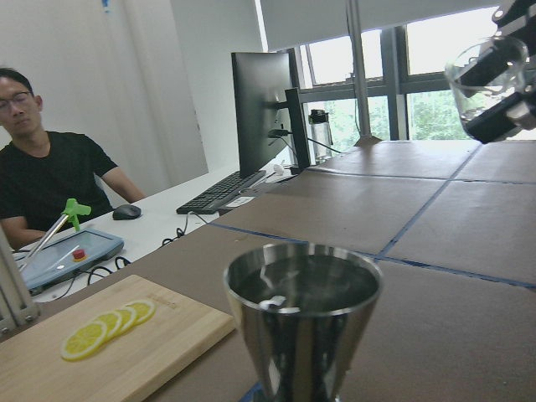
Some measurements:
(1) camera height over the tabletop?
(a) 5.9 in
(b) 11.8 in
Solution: b
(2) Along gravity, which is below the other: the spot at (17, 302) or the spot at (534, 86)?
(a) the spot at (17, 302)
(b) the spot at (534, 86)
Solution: a
